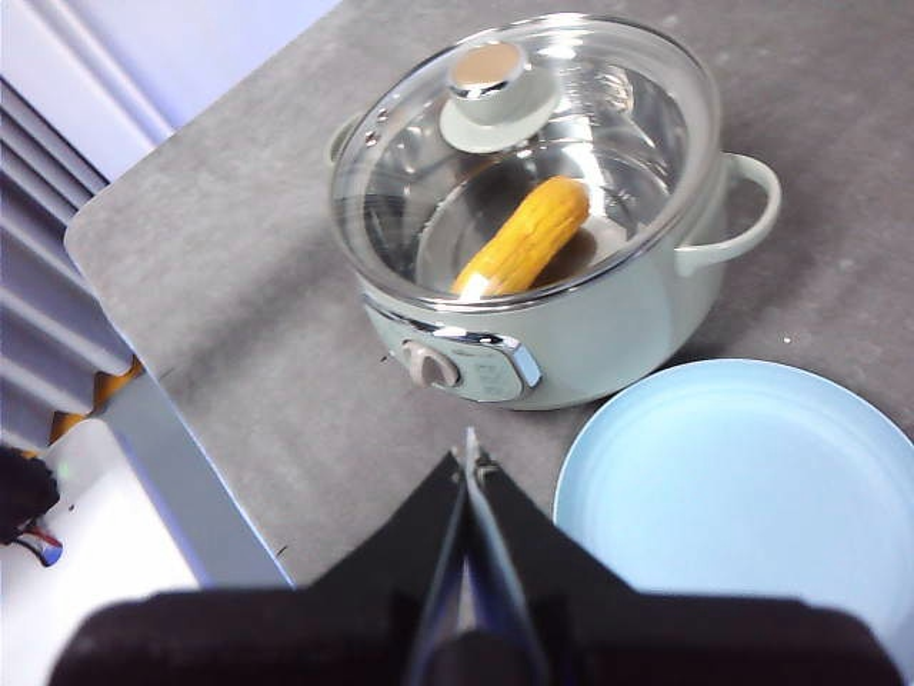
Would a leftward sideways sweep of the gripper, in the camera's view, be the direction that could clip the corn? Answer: no
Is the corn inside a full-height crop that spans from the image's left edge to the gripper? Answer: no
